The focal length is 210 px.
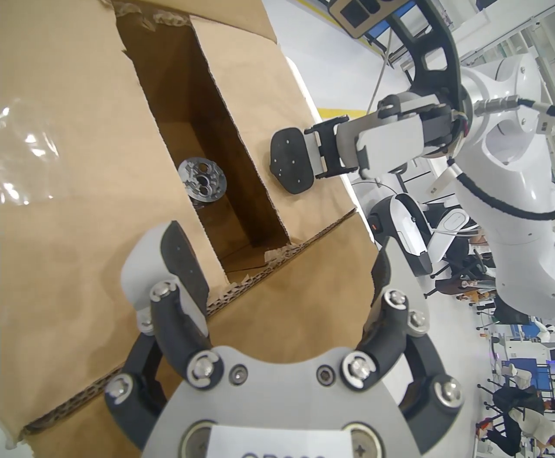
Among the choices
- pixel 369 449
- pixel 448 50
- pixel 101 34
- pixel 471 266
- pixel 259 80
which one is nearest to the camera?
pixel 369 449

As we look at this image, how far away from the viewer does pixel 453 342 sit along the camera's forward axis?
252.9 centimetres

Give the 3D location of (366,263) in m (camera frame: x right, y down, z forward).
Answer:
(0.095, 0.039, 0.234)

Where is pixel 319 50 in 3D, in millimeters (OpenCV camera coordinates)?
(414, -2019, 2244)

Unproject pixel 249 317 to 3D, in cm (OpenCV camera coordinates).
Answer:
(-2.1, 5.8, 13.5)

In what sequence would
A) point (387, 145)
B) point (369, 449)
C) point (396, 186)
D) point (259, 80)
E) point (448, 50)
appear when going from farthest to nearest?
point (396, 186) > point (259, 80) > point (448, 50) > point (387, 145) > point (369, 449)

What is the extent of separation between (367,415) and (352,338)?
0.149m

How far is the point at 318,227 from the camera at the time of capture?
213mm

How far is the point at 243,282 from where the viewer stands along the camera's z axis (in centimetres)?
14.4

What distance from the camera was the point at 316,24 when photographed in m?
2.364

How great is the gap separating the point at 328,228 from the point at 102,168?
18.9 cm

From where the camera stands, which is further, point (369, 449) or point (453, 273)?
point (453, 273)

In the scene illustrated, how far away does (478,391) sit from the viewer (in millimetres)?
2804

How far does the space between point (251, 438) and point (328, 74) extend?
9.334ft

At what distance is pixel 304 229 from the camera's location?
20.1 cm

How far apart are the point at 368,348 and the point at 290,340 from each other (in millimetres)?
95

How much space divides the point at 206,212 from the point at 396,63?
19.477 ft

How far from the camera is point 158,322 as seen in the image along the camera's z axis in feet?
0.229

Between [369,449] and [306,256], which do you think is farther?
[306,256]

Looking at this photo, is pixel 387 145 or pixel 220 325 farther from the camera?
pixel 220 325

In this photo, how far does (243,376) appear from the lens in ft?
0.199

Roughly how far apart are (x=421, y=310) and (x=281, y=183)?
147 mm

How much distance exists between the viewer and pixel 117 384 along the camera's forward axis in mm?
62
